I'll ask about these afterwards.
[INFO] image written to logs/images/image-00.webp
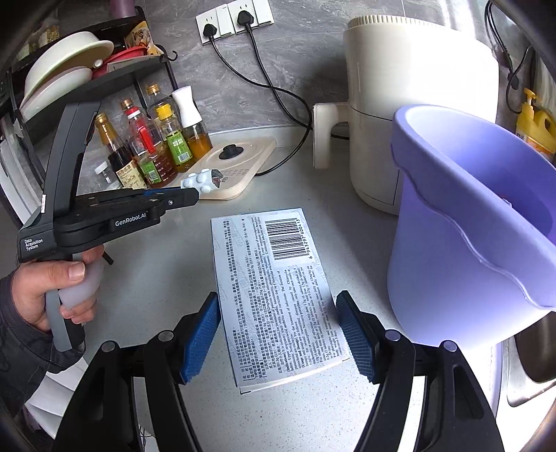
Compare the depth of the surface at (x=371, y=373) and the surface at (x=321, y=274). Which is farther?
the surface at (x=321, y=274)
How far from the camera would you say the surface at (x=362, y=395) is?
roughly 5.3 inches
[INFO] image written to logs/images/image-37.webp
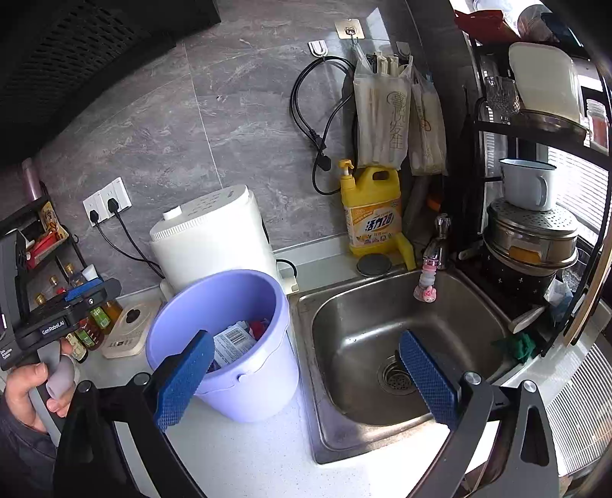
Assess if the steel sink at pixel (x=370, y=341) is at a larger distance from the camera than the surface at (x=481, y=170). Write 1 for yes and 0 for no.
1
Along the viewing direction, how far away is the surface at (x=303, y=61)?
roughly 15.3 inches
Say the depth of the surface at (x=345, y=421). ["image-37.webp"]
roughly 10.5 inches
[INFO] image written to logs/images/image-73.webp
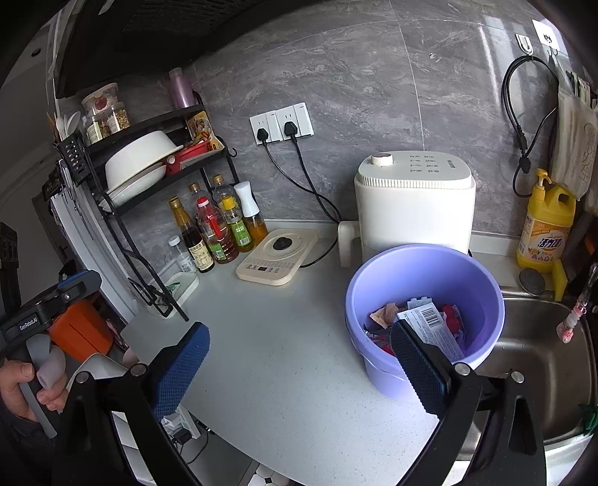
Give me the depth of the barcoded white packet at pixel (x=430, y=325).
roughly 10.0 inches
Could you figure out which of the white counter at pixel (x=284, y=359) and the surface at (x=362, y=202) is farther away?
the white counter at pixel (x=284, y=359)
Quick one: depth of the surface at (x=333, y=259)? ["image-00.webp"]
roughly 9.5 inches
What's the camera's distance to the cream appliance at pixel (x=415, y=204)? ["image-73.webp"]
roughly 10.9 inches
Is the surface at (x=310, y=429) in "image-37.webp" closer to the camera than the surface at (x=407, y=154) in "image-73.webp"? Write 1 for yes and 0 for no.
1
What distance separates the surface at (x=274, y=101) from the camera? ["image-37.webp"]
roughly 17.1 inches
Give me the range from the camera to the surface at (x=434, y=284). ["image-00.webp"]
roughly 4.0 inches
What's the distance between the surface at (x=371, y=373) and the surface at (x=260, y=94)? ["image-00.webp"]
roughly 20.3 inches
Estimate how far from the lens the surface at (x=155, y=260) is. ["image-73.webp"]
roughly 25.4 inches
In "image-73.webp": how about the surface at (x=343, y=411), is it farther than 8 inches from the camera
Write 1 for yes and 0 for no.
1
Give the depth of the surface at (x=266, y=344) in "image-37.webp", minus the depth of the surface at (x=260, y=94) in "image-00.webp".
-7.4 inches
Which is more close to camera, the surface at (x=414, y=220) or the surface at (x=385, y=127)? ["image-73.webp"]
the surface at (x=414, y=220)
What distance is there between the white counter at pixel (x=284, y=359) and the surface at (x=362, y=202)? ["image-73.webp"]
roughly 11.9 inches
